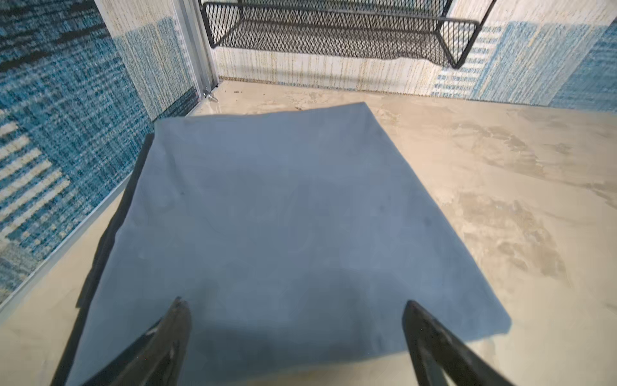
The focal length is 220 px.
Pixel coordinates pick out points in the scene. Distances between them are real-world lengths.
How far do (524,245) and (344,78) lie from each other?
350 millimetres

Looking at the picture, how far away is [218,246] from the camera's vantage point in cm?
14.5

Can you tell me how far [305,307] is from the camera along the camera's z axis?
0.12 m

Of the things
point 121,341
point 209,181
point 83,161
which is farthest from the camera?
point 83,161

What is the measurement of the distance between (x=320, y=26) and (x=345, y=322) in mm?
393

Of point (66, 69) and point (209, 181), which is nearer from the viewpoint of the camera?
point (209, 181)

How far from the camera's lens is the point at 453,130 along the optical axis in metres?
0.31

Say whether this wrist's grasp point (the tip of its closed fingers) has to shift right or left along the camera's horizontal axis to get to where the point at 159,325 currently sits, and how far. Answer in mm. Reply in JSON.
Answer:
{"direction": "left", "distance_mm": 48}

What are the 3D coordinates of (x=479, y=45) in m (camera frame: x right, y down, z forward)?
(0.296, -0.212, 0.347)

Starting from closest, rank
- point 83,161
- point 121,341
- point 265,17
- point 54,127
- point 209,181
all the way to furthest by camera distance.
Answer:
point 121,341
point 209,181
point 54,127
point 83,161
point 265,17

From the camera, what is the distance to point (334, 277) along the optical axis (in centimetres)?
13.2

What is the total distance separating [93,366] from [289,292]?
0.10 m

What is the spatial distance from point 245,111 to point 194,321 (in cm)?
29.5

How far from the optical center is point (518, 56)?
347 mm

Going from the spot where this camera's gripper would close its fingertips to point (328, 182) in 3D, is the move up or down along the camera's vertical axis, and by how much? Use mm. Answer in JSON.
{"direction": "up", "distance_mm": 54}

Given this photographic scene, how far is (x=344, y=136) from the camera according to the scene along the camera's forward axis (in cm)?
22.7

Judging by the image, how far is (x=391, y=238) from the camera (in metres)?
0.15

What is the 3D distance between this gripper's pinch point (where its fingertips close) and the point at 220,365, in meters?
0.06

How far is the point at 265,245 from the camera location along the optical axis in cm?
14.6

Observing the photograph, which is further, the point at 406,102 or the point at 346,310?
the point at 406,102

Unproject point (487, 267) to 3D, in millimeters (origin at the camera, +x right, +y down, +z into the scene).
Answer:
(160, 63, 180)

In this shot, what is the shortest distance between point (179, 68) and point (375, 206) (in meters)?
0.42

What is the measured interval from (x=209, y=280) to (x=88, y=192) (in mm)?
256

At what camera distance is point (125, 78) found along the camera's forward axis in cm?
29.8

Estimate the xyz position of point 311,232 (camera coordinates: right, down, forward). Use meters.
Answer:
(0.010, 0.030, 0.152)

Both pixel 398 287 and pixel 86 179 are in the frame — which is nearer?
pixel 398 287

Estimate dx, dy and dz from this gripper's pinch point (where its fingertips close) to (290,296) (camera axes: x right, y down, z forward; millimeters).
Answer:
(-3, 9, 32)
